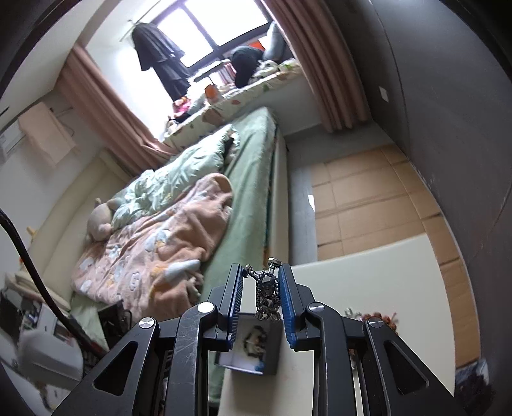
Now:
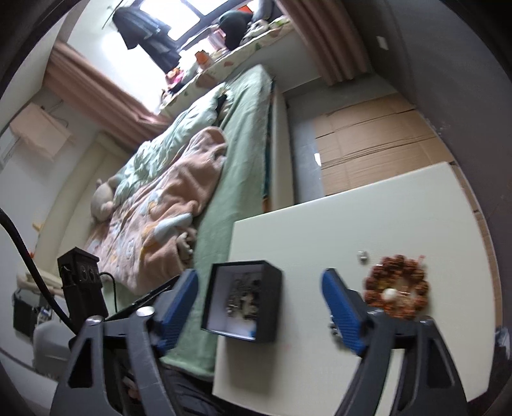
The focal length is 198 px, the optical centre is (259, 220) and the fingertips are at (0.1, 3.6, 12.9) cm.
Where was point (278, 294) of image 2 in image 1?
[280, 337]
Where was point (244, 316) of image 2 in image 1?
[248, 354]
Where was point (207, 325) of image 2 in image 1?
[219, 359]
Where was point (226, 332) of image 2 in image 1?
[232, 366]
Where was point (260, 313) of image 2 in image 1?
[266, 352]
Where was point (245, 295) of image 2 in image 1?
[249, 338]
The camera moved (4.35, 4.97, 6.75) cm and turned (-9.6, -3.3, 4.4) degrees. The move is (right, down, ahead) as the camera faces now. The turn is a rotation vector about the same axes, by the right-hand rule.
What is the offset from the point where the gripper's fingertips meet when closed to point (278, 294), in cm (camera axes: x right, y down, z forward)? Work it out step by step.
Same point in image 1: (280, 337)
Lens distortion: too large to triangulate
Estimated depth ≈ 28.1 cm
Right of the camera ≈ 2.9 cm
Down from the camera ≈ 11.1 cm
From the fingertips = (right, down, depth) - fingertips = (2.9, 11.1, 28.1) - (0.1, 3.6, 12.9) = (2.8, 7.5, 15.2) cm
Between the fingers? no
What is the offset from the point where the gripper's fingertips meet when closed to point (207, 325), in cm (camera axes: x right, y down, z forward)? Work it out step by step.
Same point in image 1: (219, 359)
Lens distortion: large, but it mostly cancels out here
With the camera's turn undone = (219, 359) rotated by (9.6, 3.3, -4.4) degrees = (242, 315)
Shift in x = 242 - 207 = 35 px
Pixels from centre = 242 - 259 = -17 px
Depth = (focal length · move right - pixels from centre · move ahead) / shift = (198 · 4.35 - (-17) · 6.75) / 35 = (861.3 - (-114.75)) / 35 = 976.05 / 35 = 27.9 cm
Right of the camera ≈ -8.3 cm
Down from the camera ≈ 16.9 cm
From the fingertips = (right, down, depth) - fingertips = (-8.3, 16.9, 27.9) - (0.1, 3.6, 12.9) = (-8.4, 13.3, 15.0) cm
Between the fingers? no
